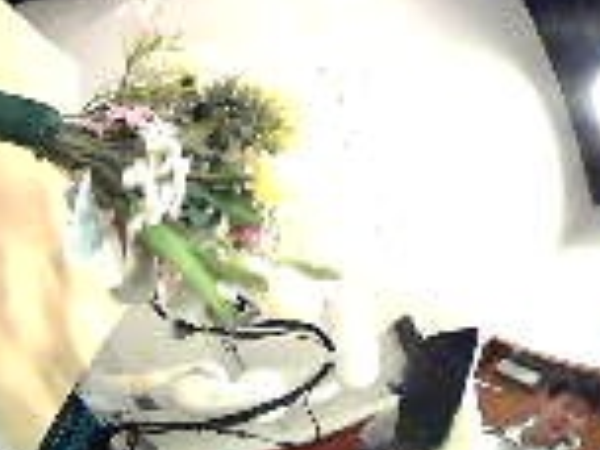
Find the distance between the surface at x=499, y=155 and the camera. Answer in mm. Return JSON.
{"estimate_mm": 1727}

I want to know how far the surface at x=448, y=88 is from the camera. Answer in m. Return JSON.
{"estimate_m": 1.568}

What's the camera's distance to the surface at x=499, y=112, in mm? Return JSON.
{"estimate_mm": 1692}

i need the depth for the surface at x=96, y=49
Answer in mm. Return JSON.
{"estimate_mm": 1157}

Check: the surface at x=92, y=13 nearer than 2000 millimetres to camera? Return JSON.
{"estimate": true}

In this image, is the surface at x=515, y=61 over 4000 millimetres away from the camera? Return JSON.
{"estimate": false}

